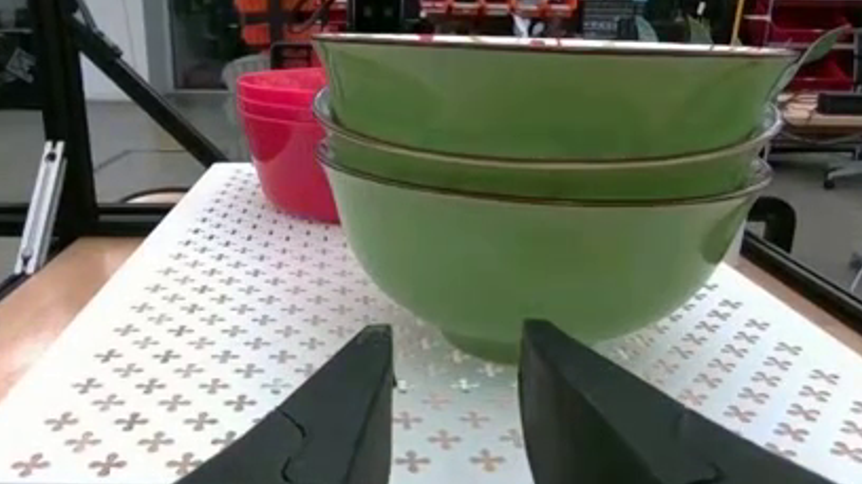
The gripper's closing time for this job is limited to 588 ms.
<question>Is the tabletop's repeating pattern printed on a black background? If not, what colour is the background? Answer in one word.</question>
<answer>White</answer>
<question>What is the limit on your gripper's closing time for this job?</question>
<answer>588 ms</answer>
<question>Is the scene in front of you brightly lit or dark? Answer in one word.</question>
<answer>Bright</answer>
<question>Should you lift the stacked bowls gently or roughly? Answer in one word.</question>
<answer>Gently</answer>
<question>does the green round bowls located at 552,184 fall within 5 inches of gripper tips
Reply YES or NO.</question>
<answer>YES</answer>
